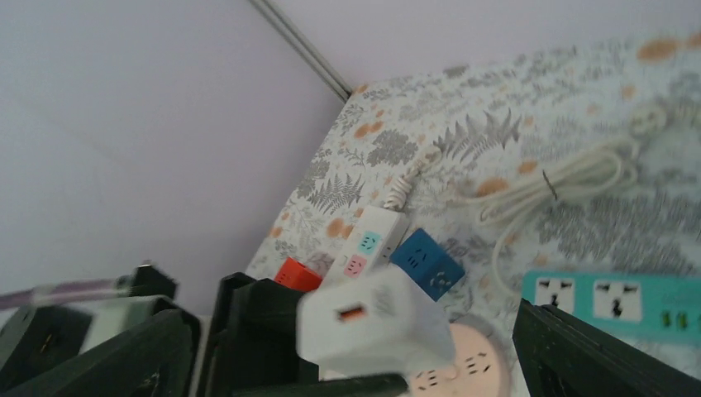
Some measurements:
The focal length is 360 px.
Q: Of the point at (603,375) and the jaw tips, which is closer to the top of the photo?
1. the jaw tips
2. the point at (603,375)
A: 1. the jaw tips
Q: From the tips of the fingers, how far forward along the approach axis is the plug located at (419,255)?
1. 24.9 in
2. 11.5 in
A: 2. 11.5 in
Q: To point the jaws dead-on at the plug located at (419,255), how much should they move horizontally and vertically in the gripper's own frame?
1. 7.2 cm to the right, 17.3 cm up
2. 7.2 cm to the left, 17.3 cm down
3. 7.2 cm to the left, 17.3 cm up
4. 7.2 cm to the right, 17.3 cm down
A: 4. 7.2 cm to the right, 17.3 cm down
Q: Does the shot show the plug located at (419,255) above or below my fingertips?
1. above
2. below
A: 1. above
